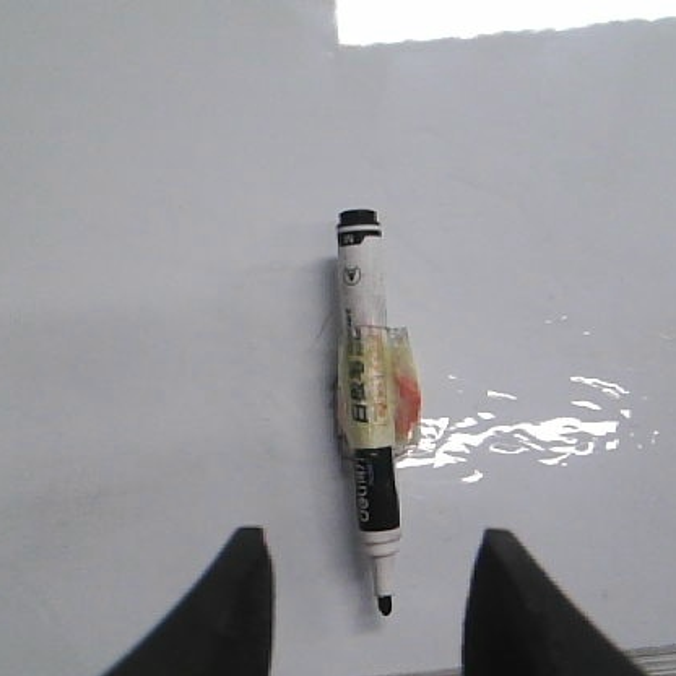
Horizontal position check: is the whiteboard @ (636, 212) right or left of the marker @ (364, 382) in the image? right
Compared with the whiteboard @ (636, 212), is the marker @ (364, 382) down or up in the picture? down
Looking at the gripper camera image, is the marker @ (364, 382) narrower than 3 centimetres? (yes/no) yes
